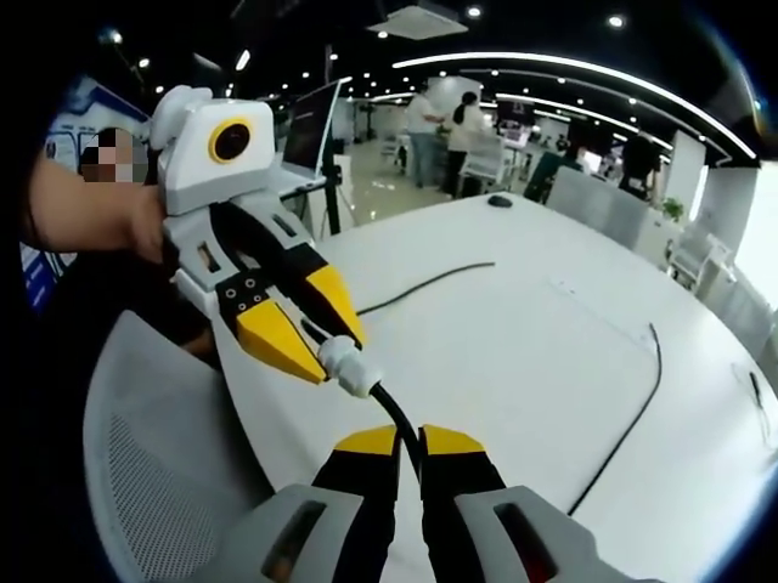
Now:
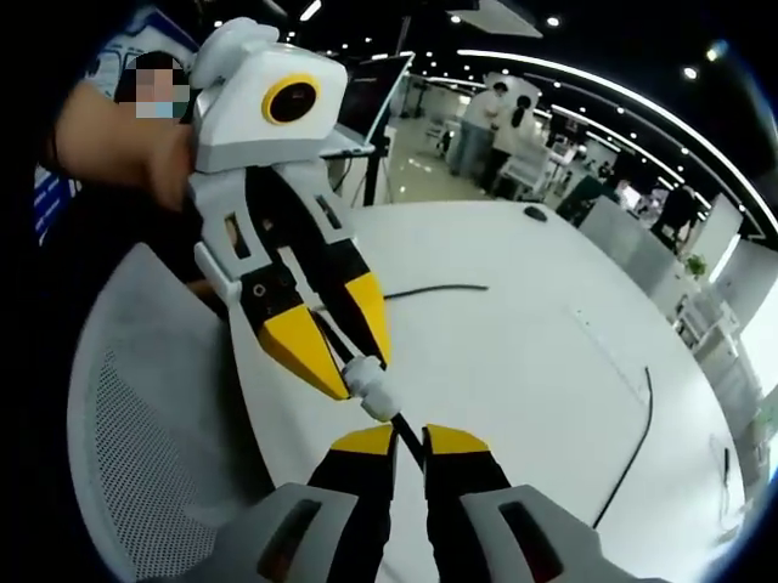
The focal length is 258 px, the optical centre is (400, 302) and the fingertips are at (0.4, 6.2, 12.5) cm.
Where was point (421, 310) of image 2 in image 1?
[402, 313]
